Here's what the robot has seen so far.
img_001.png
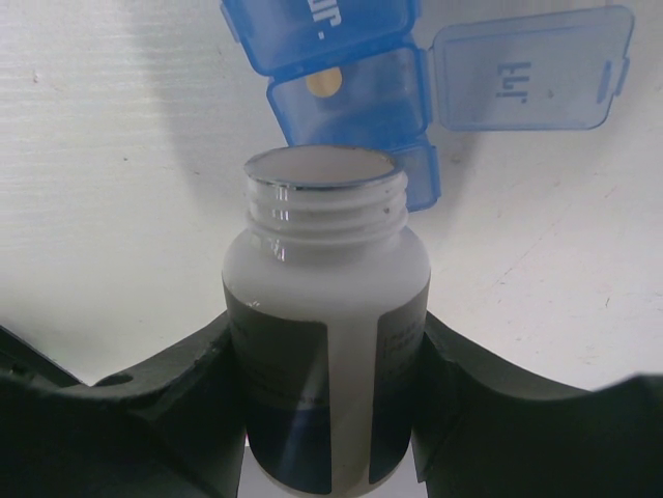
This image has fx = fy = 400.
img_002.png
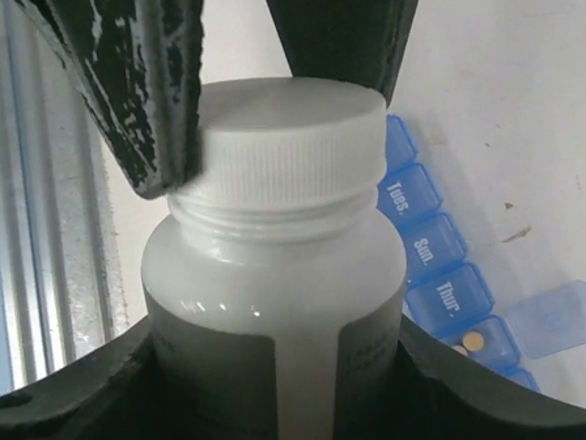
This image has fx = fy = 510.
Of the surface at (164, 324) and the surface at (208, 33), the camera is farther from the surface at (208, 33).
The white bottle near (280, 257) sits 7.8 centimeters from the camera.
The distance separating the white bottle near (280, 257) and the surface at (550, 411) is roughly 4.3 centimeters.
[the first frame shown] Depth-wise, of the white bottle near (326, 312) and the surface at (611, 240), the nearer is the white bottle near (326, 312).
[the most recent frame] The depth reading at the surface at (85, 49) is 7.0 centimeters.
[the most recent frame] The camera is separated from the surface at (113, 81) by 6.9 centimeters.
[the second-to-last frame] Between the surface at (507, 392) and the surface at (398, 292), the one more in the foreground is the surface at (507, 392).
